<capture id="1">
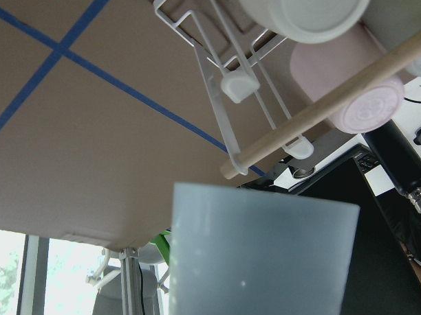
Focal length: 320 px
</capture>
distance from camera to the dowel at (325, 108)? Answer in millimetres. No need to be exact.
214
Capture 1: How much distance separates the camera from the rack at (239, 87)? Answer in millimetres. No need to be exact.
204
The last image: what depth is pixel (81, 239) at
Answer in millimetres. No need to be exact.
667
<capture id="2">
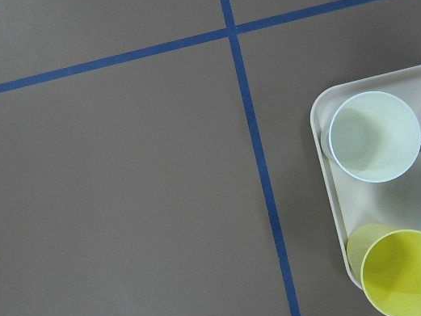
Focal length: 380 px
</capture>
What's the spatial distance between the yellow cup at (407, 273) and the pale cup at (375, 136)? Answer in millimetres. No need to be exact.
139
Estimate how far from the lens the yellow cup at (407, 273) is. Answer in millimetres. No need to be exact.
366
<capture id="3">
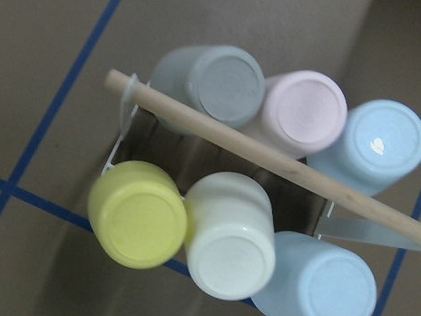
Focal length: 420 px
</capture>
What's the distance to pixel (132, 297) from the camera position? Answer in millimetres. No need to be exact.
405
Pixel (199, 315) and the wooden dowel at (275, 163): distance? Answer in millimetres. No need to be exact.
222
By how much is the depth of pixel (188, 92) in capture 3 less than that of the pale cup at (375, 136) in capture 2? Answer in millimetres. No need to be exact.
122
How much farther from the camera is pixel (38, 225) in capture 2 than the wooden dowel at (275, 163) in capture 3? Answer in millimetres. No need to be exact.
163
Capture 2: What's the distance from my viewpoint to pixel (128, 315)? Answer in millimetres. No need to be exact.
420
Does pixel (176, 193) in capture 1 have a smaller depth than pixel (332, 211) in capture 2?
Yes
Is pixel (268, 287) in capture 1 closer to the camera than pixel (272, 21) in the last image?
Yes
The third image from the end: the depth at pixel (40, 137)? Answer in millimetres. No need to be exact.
416
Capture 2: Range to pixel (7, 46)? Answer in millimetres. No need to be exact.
428
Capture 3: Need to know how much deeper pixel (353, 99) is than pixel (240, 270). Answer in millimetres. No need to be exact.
208
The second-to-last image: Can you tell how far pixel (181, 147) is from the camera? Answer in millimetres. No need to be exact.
414
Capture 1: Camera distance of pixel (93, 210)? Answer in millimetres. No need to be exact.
587
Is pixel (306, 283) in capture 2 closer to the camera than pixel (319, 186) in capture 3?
No
